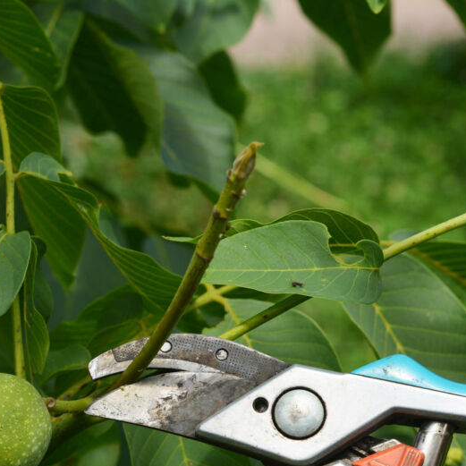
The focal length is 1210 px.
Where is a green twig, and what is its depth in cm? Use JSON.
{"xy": [197, 263], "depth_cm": 30.8}
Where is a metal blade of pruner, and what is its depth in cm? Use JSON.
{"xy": [184, 385], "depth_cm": 37.9}
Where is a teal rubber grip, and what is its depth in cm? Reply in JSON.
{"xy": [436, 382], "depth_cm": 37.4}
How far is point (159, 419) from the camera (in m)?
0.38
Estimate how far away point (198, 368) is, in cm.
37.9
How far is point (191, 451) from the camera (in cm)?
39.9
